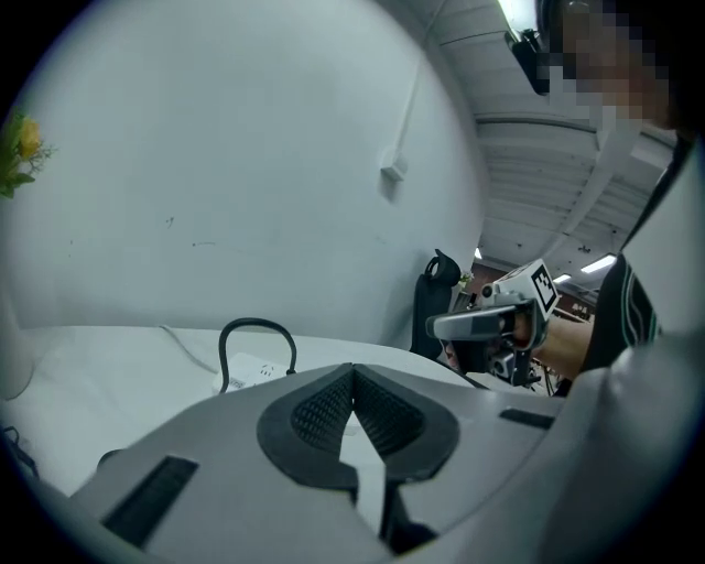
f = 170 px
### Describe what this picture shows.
A fisheye view over a gripper with dark textured jaws shows a white surface against a pale wall, with a power strip on the surface and a person at the right whose hand is at another device bearing a black-and-white marker.

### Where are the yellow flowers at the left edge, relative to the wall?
In front of the pale wall

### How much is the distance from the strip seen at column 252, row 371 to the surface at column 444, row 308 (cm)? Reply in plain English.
Straight-line distance, the strip seen at column 252, row 371 to the surface at column 444, row 308: 98.6 centimeters.

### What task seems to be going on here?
Someone seems to be operating hand-held grippers, but the exact task isn't clear.

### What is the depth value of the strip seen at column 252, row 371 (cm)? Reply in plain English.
The camera is separated from the strip seen at column 252, row 371 by 21.7 centimeters.

